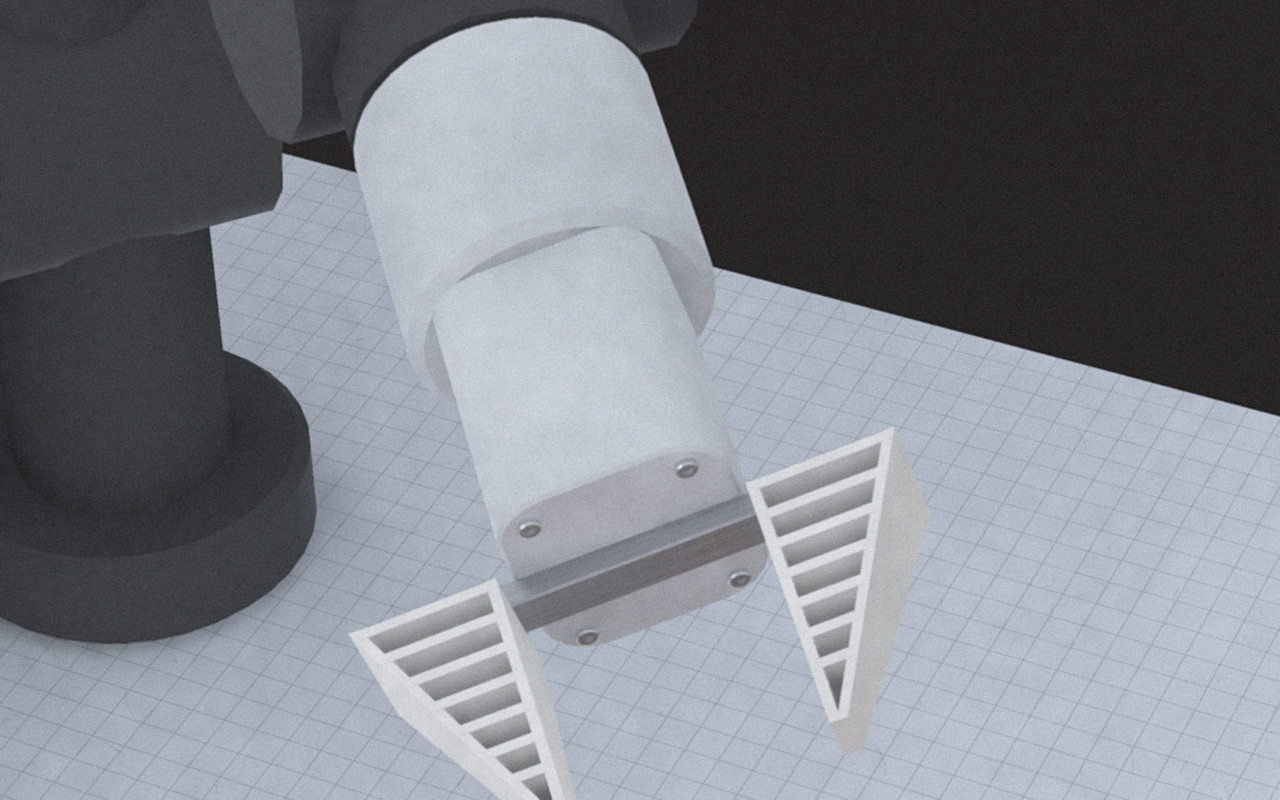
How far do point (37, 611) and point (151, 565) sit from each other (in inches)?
1.65

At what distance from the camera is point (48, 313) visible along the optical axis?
1.323 meters

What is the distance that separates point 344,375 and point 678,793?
0.752ft

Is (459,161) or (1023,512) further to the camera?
(1023,512)

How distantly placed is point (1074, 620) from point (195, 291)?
287 mm

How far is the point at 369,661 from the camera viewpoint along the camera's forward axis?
908 mm

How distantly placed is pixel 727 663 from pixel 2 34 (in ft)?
0.958

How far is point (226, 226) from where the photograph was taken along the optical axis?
154.2 centimetres

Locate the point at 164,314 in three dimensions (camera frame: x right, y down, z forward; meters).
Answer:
(-0.142, -0.025, 1.332)

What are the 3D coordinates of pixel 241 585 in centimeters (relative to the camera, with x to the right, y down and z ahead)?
(-12.3, 5.7, 137.4)

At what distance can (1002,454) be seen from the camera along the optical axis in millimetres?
1435

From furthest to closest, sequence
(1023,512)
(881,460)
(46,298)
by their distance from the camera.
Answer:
(1023,512)
(46,298)
(881,460)

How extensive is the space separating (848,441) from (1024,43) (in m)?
0.311

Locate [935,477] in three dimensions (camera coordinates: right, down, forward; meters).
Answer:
(0.094, 0.025, 1.427)

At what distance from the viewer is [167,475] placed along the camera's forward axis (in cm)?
136.6

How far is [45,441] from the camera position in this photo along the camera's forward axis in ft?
4.456

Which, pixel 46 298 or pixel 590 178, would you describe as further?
pixel 46 298

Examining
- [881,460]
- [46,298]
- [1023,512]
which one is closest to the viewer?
[881,460]

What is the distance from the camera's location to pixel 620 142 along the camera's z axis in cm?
95.0

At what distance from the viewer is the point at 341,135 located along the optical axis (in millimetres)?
1892

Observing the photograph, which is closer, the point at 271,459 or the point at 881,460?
the point at 881,460

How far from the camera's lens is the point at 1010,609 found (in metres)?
1.376

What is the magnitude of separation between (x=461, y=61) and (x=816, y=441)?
499 mm
